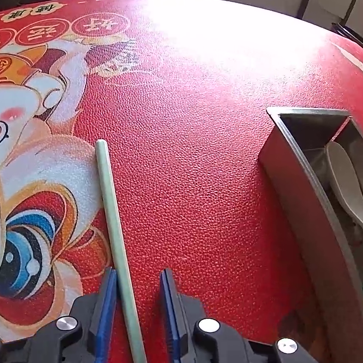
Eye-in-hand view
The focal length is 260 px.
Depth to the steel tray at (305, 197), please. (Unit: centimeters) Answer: 14.1
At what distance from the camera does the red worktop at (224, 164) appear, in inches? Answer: 6.9
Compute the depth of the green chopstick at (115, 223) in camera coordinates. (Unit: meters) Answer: 0.136
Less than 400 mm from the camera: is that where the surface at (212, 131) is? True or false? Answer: True
